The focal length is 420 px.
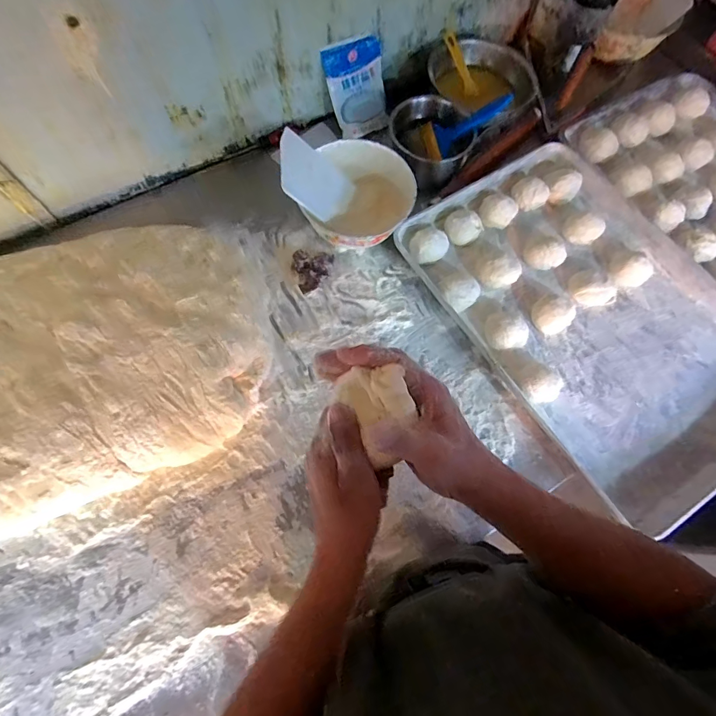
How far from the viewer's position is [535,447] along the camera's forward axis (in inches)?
24.91

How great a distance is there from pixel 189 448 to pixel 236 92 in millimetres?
598

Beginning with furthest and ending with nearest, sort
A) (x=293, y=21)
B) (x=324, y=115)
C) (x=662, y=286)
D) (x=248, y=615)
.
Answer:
1. (x=324, y=115)
2. (x=662, y=286)
3. (x=293, y=21)
4. (x=248, y=615)

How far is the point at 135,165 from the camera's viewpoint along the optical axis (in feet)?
2.43

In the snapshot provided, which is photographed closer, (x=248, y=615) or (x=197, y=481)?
(x=248, y=615)

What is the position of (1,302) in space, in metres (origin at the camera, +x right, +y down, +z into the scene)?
(-0.543, -0.085, 0.639)

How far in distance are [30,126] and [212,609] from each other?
720 millimetres

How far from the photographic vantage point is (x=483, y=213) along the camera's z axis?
761 millimetres

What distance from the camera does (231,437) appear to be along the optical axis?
626 mm

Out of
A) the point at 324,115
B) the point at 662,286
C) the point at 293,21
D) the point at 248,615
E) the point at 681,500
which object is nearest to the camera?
the point at 248,615

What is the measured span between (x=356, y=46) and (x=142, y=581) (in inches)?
36.51

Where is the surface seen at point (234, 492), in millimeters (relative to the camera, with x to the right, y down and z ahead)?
(-179, 195, 607)

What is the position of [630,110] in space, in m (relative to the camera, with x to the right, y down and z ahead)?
(0.573, -0.522, 0.884)

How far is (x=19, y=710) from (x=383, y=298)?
72.9cm

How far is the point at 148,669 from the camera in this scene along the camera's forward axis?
0.52 m

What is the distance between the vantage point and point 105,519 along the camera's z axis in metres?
0.58

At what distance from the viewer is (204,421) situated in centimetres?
59.6

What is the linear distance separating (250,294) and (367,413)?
1.398 feet

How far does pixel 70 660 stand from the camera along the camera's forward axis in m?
0.53

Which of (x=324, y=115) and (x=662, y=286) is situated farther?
(x=324, y=115)

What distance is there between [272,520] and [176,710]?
0.24 meters

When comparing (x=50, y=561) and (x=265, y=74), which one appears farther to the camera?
(x=265, y=74)

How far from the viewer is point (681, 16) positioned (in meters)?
0.89
